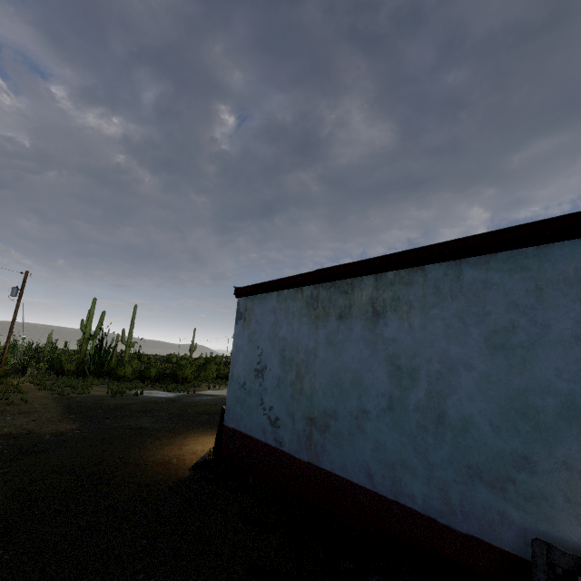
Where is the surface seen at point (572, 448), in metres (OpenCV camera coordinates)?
(2.67, 1.49, 2.75)

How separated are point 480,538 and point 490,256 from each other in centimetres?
315

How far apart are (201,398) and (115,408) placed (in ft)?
20.0

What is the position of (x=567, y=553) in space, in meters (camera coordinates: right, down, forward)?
(2.45, 2.32, 2.57)

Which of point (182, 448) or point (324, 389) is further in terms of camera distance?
point (182, 448)

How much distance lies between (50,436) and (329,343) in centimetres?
909

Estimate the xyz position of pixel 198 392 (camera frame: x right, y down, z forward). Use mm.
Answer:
(-7008, 7767, 22094)

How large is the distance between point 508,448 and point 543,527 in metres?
0.67

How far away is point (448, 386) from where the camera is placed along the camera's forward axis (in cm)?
363

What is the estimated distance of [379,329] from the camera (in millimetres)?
4500

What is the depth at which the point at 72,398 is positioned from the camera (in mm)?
16594

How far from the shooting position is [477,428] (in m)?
3.33

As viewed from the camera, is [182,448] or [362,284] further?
[182,448]

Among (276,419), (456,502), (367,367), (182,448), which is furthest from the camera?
(182,448)

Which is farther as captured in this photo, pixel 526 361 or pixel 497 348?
pixel 497 348

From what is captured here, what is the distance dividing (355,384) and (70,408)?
48.2ft

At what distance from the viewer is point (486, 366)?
3.38 metres

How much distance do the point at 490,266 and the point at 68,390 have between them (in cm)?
2455

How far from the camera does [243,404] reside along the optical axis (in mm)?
6719

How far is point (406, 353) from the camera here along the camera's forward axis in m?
4.12

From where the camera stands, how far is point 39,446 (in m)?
7.52

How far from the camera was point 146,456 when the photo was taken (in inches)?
279

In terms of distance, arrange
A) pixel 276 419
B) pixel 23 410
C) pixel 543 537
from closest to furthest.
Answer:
pixel 543 537 → pixel 276 419 → pixel 23 410
